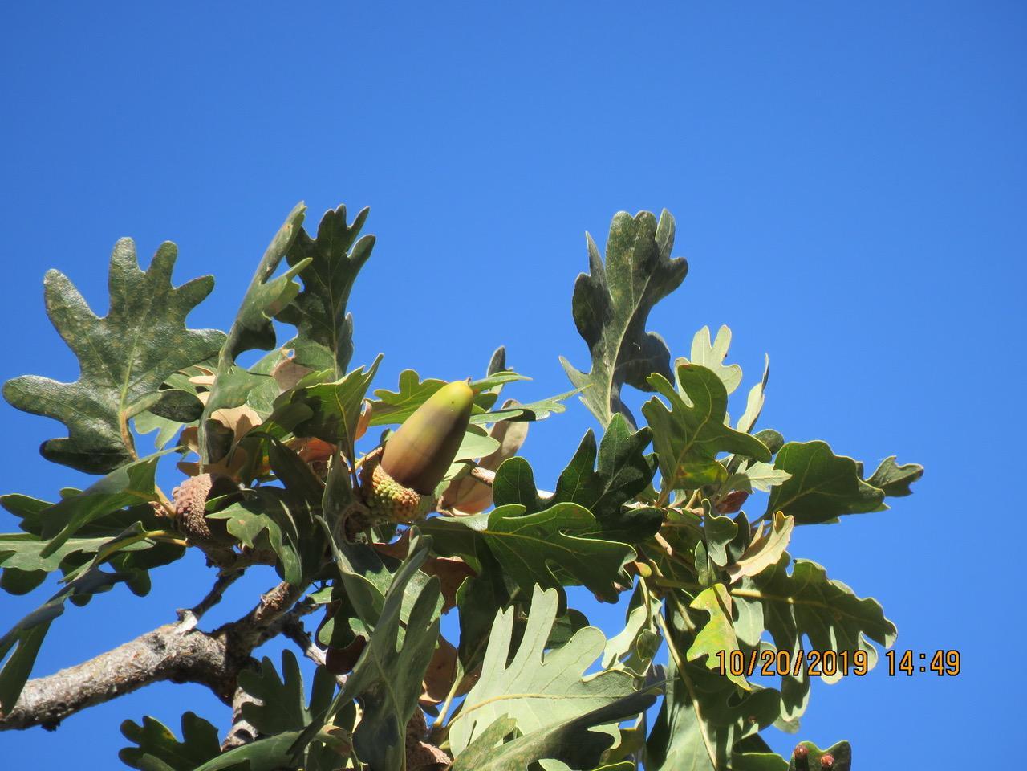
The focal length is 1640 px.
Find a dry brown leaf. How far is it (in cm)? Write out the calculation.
Location: (439, 674)
Opposite edges: (430, 703), (448, 641)
Size in the image = sqrt((448 - 430)^2 + (703 - 641)^2) = 65 px
Real size: about 1.6 cm
Distance from the camera = focal length * real size / size in the image = 1640 * 1.6 / 65 = 40.4 cm
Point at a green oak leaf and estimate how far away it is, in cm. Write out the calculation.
Location: (255, 324)
Opposite edges: (201, 459), (302, 205)
Size in the image = sqrt((302 - 201)^2 + (459 - 205)^2) = 273 px
Real size: about 6.0 cm
Distance from the camera = focal length * real size / size in the image = 1640 * 6.0 / 273 = 36.0 cm
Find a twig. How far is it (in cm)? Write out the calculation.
Location: (206, 601)
Opposite edges: (180, 628), (241, 569)
Size in the image = sqrt((241 - 180)^2 + (628 - 569)^2) = 85 px
Real size: about 2.1 cm
Distance from the camera = focal length * real size / size in the image = 1640 * 2.1 / 85 = 40.5 cm
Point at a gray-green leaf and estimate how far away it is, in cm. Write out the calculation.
Location: (623, 311)
Opposite edges: (603, 426), (644, 212)
Size in the image = sqrt((644 - 603)^2 + (426 - 212)^2) = 218 px
Real size: about 5.8 cm
Distance from the camera = focal length * real size / size in the image = 1640 * 5.8 / 218 = 43.6 cm
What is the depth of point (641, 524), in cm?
38.5
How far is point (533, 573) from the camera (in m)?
0.38
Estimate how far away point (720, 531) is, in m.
0.38
